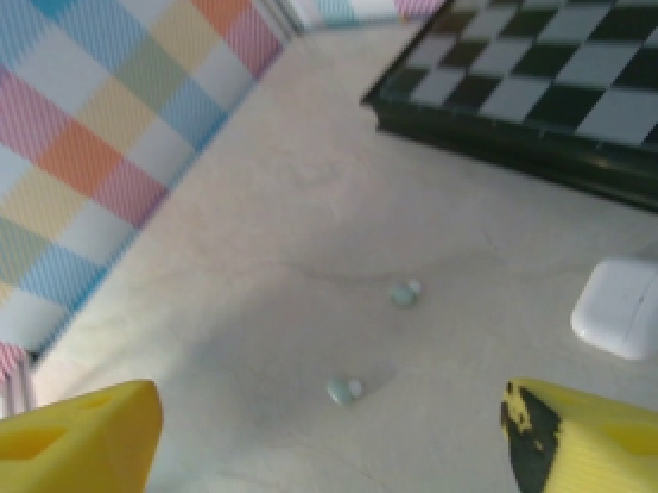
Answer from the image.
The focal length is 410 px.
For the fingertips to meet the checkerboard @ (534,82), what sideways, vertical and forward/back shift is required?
right by 16.2 centimeters; up by 5.0 centimeters; forward by 27.1 centimeters
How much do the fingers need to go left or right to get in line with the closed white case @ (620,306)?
right by 16.5 centimeters
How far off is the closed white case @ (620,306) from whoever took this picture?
22.6 centimeters
